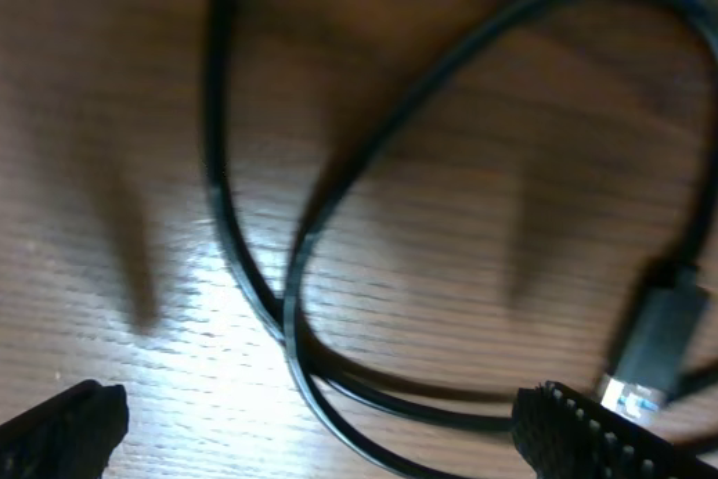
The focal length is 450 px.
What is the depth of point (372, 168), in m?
0.096
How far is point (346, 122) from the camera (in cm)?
9.1
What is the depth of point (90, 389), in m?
0.091
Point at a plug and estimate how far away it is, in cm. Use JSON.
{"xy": [659, 339], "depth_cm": 11.1}
